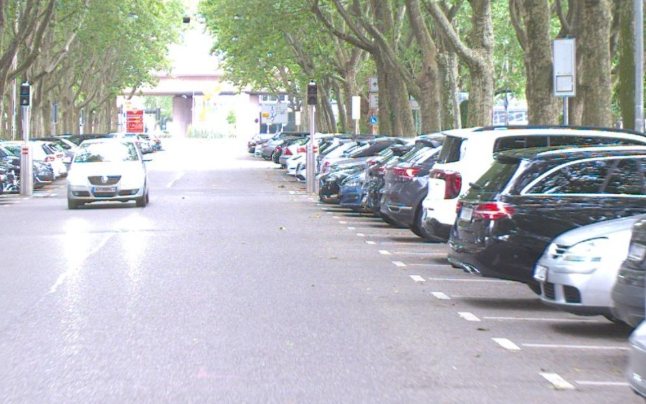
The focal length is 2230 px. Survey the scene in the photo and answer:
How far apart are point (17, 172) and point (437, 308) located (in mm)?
32646

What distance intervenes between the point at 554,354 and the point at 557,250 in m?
3.80

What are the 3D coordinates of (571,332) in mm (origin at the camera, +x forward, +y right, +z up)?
(17955, 1986, -1041)

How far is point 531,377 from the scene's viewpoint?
47.1 feet

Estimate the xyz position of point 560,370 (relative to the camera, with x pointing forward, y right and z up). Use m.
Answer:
(14.93, 1.58, -1.11)

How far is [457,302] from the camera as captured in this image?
20.9 m

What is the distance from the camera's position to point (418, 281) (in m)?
23.4

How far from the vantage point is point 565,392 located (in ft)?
44.3

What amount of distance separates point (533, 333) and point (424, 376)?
11.9 feet

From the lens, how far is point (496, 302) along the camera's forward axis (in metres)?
20.8

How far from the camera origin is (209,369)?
14502 millimetres

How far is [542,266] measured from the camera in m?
19.7

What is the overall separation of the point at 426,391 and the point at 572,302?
4.55m

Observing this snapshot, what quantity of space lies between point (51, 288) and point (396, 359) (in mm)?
6947

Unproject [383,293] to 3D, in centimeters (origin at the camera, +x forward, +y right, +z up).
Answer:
(2168, 58, -88)

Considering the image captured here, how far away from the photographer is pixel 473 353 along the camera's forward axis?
620 inches

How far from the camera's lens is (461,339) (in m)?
16.9
